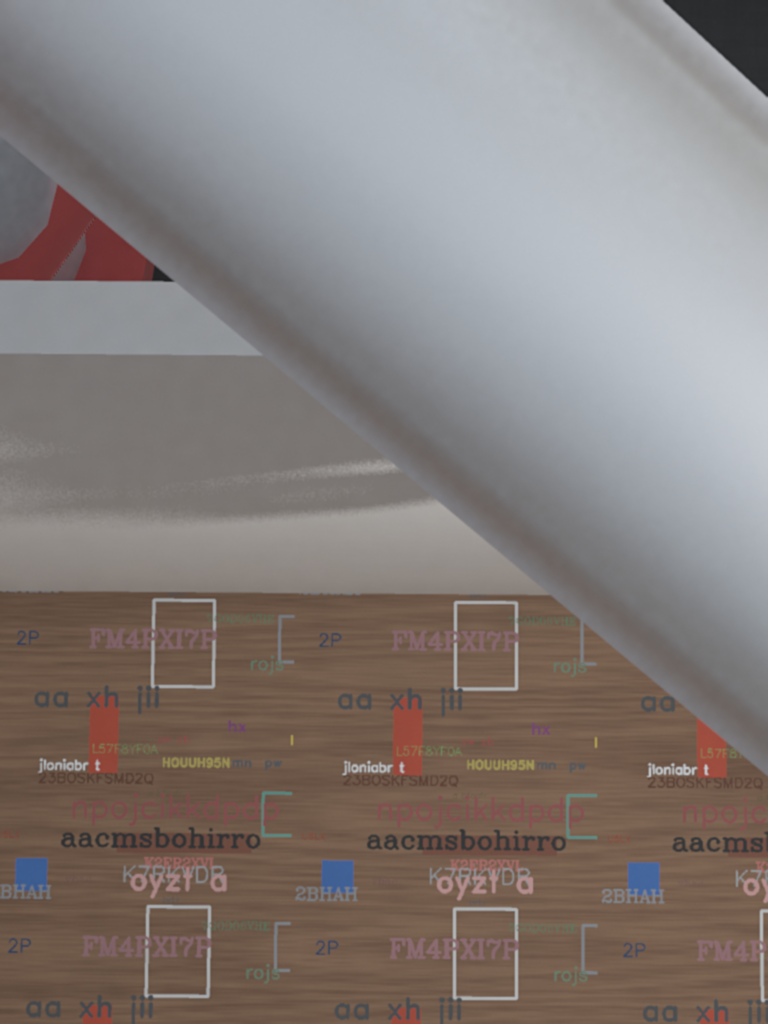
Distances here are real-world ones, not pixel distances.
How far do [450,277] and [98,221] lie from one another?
65.1 centimetres

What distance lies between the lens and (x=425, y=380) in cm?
26.8

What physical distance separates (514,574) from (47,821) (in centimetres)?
44.8

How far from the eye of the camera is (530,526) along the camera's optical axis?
279mm

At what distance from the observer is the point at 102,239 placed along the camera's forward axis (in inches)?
34.81

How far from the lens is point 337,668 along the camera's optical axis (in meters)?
1.513

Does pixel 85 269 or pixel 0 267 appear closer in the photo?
pixel 0 267

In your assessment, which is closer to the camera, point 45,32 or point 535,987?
point 45,32

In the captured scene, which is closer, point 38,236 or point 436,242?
point 436,242

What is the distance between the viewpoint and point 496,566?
1.237 meters

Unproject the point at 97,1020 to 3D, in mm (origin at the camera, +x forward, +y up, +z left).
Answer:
(1484, -393, 221)

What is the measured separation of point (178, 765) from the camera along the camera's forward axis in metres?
1.505

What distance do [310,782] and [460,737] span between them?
4.83 inches

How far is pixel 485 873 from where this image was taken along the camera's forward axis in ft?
4.910

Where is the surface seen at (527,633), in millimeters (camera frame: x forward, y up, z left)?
(1516, -96, -113)

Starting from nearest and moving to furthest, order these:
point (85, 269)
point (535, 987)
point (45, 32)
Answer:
point (45, 32)
point (85, 269)
point (535, 987)

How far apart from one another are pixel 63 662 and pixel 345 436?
0.892 meters

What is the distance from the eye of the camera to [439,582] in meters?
1.388

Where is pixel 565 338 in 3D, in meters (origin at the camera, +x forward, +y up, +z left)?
(0.260, 0.023, -0.025)

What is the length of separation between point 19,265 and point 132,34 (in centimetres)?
54.0

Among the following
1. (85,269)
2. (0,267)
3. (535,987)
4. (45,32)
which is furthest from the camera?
(535,987)

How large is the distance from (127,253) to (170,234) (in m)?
0.625

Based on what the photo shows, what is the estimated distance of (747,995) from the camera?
1.487 metres
